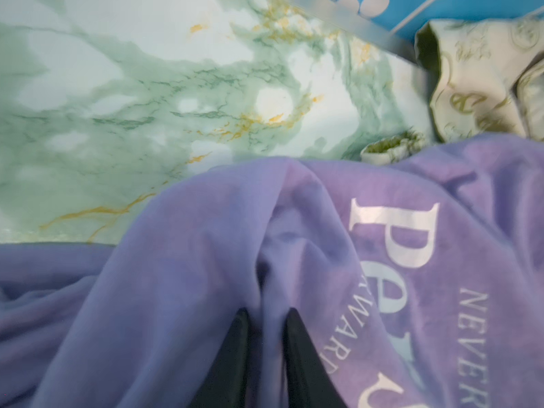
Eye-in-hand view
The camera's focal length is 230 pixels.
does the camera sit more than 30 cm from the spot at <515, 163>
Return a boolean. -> false
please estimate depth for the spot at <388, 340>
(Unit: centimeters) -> 10.2 cm
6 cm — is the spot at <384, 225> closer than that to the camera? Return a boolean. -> false
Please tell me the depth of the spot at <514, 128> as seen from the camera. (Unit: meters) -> 0.230 m
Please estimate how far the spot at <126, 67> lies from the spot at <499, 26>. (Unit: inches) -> 12.3 in
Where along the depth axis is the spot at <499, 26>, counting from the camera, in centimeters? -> 20.7 cm
